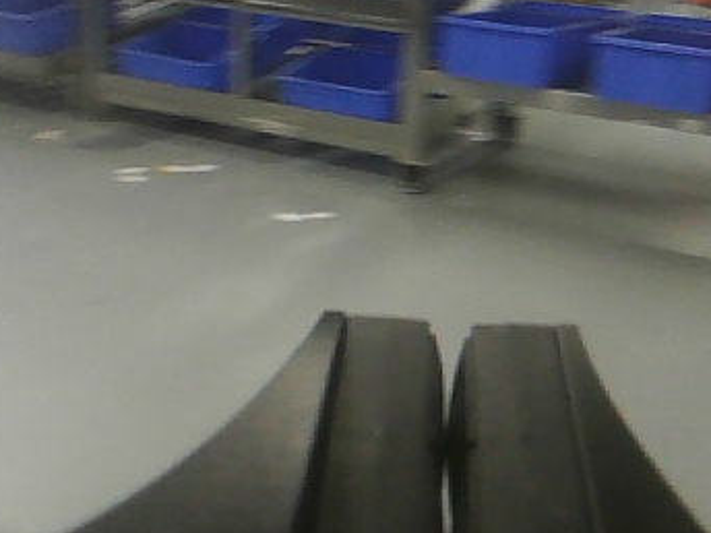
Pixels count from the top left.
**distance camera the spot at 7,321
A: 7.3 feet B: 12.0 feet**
A

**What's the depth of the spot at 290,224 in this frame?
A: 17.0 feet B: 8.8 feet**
B

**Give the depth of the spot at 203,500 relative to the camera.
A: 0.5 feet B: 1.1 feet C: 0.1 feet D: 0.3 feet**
D

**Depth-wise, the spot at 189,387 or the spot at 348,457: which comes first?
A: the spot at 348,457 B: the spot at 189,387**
A

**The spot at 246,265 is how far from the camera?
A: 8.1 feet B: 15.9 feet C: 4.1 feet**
A

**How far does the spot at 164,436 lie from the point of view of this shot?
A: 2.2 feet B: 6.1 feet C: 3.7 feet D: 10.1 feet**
B

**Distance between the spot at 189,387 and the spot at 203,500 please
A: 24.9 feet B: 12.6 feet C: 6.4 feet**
C

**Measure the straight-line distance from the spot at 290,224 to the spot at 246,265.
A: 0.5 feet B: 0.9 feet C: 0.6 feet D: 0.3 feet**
B

